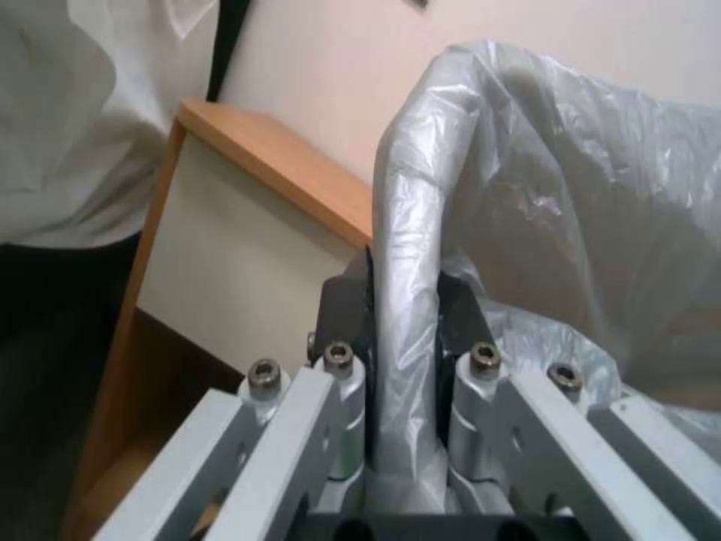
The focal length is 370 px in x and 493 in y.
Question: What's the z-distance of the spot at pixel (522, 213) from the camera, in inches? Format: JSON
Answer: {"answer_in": 6.6}

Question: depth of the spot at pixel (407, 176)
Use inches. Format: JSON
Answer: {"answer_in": 4.7}

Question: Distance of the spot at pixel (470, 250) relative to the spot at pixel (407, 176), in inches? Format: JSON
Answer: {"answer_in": 2.8}

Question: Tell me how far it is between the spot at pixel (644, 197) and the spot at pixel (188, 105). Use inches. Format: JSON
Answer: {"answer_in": 12.7}

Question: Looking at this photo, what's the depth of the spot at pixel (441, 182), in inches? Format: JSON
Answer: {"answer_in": 4.8}

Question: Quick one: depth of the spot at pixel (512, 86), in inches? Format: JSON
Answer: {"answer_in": 5.7}

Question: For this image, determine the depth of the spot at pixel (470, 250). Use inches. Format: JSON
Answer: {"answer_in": 7.0}

